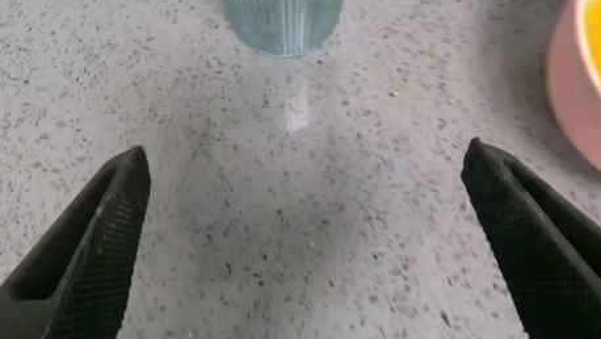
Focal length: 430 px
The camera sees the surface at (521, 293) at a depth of 10cm.
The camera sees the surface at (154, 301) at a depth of 22cm.
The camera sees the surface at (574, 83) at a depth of 20cm.
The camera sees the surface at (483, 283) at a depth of 23cm.
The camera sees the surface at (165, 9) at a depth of 28cm.
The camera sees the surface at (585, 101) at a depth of 19cm.
